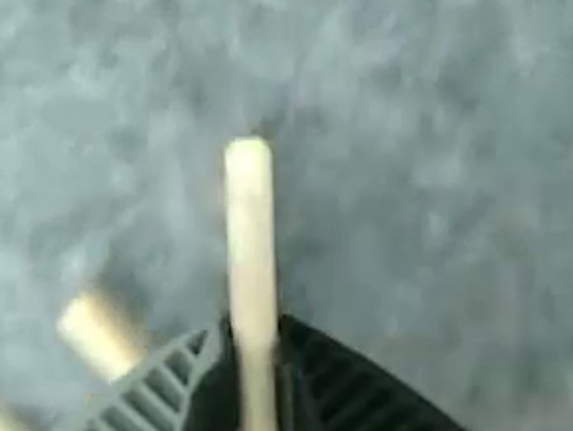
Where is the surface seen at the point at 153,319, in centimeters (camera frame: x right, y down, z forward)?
(-2.0, 1.6, 13.6)

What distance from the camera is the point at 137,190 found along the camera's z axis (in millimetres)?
128

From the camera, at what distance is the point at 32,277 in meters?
0.133

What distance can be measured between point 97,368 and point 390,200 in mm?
52

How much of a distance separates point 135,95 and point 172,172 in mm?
12

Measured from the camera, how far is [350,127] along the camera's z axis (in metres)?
0.124

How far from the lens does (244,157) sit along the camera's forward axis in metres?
0.116

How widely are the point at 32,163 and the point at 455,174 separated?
0.060 metres

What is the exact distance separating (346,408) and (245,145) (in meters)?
0.036

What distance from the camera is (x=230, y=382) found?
0.118m

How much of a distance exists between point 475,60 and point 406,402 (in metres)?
0.048

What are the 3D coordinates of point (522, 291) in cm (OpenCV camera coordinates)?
(3.6, 1.2, 13.4)

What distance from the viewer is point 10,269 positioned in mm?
133

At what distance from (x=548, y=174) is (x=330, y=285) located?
3.6 centimetres

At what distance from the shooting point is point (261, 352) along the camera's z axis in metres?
0.122

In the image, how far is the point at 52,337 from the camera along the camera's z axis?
0.450ft

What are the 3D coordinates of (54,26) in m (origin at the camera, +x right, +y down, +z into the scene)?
(-0.030, -0.025, 0.120)

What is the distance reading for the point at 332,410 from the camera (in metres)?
0.105
